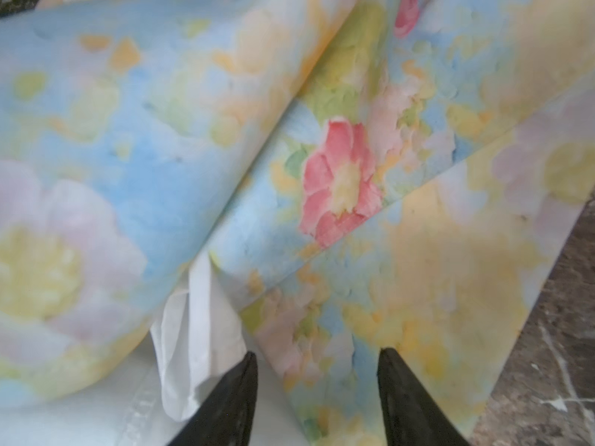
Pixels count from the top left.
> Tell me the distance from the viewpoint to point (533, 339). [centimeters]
around 11.0 cm
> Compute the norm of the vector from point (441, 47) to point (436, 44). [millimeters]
around 3 mm
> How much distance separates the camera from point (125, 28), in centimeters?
around 6.6 cm
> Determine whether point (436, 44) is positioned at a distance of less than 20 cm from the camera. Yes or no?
yes
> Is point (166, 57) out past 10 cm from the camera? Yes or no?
no
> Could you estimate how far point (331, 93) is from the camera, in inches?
around 3.5 in
